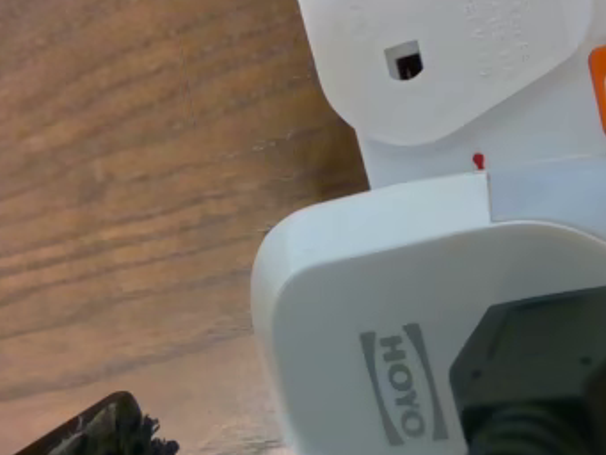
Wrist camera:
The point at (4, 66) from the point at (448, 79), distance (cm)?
~12.7 cm

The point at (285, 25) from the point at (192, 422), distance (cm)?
~10.5 cm

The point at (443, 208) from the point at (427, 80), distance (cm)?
~3.3 cm

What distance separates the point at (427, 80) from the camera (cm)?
~9.5 cm

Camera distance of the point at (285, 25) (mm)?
~133 mm

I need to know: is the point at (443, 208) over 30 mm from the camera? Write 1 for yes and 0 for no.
1

